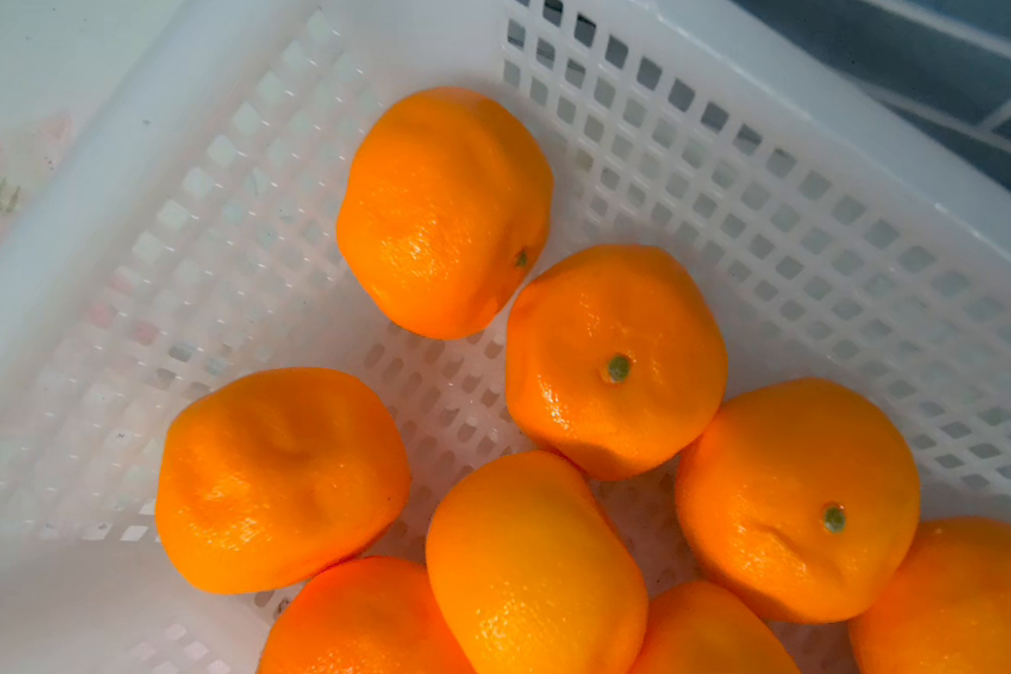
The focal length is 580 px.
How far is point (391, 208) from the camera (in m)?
0.173
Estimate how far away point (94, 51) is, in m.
0.275
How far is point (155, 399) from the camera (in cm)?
18.4
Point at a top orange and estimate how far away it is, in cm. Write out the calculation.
Position in the image: (446, 213)
Edge pixels: (375, 301), (513, 116)
Apparent span = sqrt((513 - 375)^2 + (301 - 116)^2) = 231 px
Actual span ≈ 7.0 cm
Distance from the camera = focal length * actual span / apparent span = 580 * 7.0 / 231 = 17.6 cm
